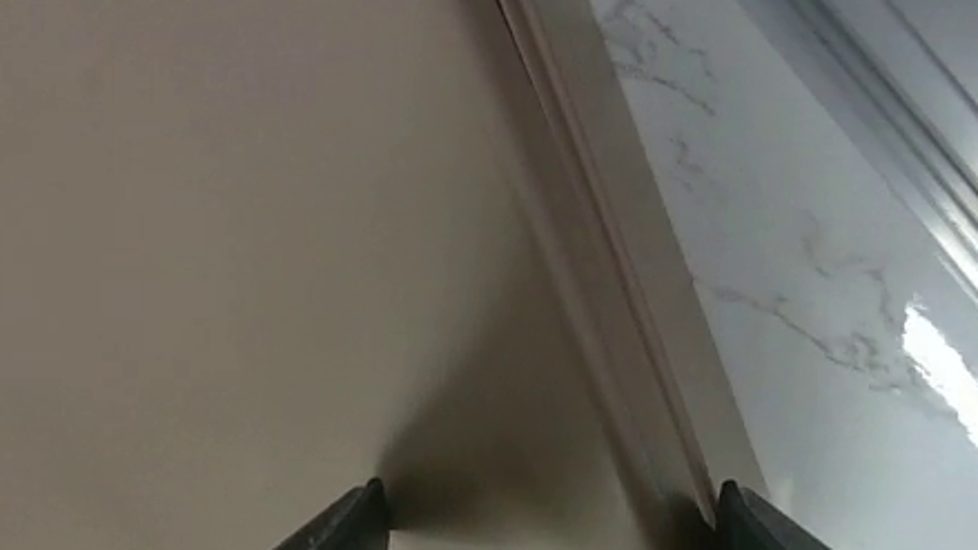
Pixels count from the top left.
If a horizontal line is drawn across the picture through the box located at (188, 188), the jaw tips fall below it.
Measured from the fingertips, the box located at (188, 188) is 3.1in away.
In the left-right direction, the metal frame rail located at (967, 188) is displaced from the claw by 3.4in to the right.
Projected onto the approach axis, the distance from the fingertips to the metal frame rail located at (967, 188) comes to 2.7in.
